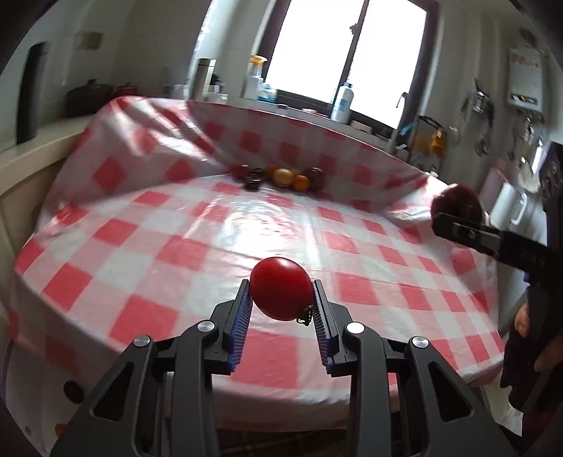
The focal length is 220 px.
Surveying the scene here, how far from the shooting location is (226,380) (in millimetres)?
136

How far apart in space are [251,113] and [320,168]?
0.251m

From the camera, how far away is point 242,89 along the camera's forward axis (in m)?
0.986

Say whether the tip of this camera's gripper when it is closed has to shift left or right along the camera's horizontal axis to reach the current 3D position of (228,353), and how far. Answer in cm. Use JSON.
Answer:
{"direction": "left", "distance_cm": 1.9}

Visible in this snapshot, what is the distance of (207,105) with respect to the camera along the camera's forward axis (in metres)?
0.522

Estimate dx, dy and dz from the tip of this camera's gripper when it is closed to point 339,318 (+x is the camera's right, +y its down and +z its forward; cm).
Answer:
(2.4, 0.1, -4.7)

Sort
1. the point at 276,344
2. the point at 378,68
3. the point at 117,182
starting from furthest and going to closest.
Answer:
the point at 378,68, the point at 117,182, the point at 276,344

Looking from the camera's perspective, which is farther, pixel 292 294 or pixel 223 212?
pixel 223 212

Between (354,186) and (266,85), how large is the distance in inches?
35.48

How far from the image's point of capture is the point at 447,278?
1.173ft

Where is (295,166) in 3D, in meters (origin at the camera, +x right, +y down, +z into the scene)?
(0.035, -0.182, 0.574)

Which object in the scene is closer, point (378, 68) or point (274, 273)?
point (274, 273)

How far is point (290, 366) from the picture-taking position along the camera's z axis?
6.34 inches

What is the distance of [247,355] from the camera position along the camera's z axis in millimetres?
161

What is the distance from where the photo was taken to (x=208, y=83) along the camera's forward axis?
0.655 metres

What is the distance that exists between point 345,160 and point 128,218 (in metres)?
0.548

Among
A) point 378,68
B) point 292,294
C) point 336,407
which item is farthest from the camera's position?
point 378,68

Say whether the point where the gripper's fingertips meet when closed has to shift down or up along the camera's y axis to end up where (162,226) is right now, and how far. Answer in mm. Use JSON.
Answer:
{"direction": "up", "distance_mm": 44}

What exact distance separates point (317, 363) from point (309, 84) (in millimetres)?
1356

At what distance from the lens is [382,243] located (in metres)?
0.408

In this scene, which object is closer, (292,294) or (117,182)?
(292,294)

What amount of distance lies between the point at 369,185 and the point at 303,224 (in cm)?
32.7

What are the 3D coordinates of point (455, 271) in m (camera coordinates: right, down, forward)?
(0.405, 0.091, 0.382)

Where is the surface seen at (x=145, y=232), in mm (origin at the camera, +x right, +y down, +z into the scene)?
(-187, -1, 252)

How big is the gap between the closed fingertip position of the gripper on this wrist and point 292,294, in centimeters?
2.4

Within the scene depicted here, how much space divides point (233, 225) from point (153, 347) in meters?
0.271

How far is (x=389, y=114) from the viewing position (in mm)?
1080
